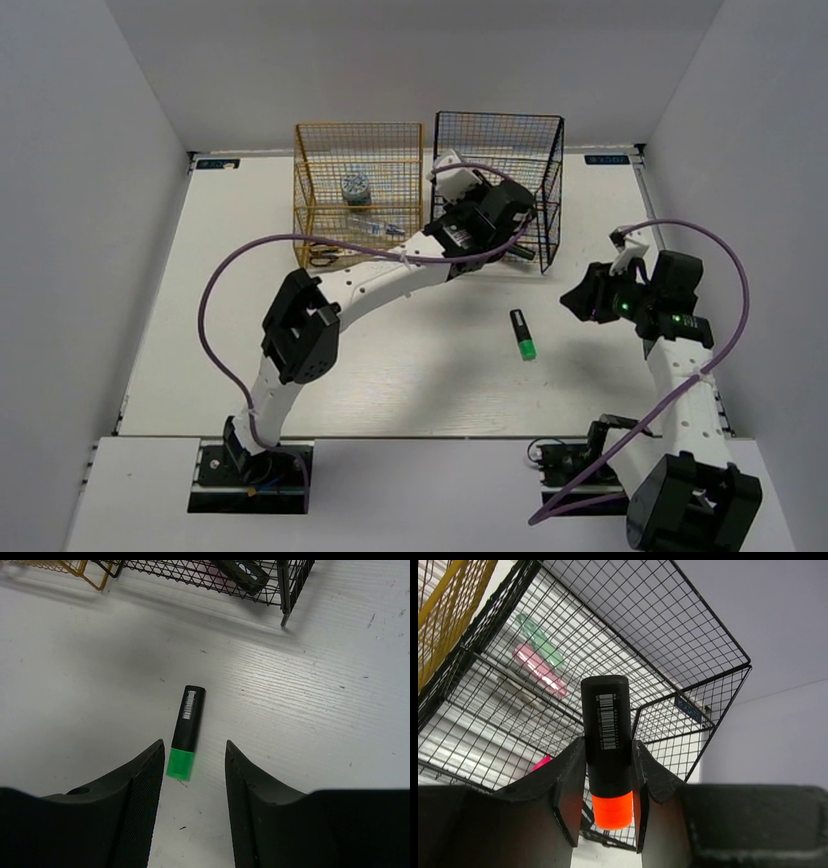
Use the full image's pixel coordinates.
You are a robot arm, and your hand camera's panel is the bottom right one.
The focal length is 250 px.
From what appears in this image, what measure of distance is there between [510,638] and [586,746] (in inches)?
10.82

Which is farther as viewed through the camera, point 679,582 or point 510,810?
point 679,582

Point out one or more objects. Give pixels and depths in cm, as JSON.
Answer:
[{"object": "orange highlighter", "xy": [607, 734], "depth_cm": 13.3}]

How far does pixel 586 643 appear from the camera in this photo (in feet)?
1.473

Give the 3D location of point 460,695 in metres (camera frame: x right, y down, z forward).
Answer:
(-0.188, -0.025, 0.298)

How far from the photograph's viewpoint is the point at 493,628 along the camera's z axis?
32.8 centimetres

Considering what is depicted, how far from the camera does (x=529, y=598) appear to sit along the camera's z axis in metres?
0.389

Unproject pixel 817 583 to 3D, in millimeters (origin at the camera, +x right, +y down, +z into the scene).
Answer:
(288, -192, 361)

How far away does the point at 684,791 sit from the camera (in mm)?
37

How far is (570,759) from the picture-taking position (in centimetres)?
10.7

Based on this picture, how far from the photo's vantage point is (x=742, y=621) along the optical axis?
43.9 cm

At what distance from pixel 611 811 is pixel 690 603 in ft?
1.301

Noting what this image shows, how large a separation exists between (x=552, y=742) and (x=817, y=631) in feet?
1.557

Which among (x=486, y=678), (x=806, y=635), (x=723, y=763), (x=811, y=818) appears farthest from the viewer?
(x=723, y=763)

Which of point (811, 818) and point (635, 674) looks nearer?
point (811, 818)

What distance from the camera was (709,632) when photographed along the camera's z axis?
0.475 m

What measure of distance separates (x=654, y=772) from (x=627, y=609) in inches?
16.92

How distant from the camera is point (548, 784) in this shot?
0.267ft
